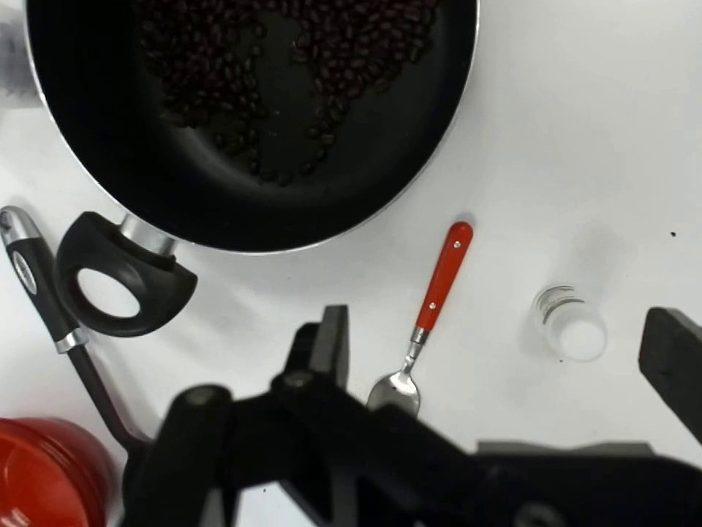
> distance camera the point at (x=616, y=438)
0.402 m.
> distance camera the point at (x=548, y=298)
0.372 m.
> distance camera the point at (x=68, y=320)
0.473 m.
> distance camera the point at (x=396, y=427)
0.092 m.
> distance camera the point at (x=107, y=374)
0.493 m.
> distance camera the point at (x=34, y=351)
0.507 m.
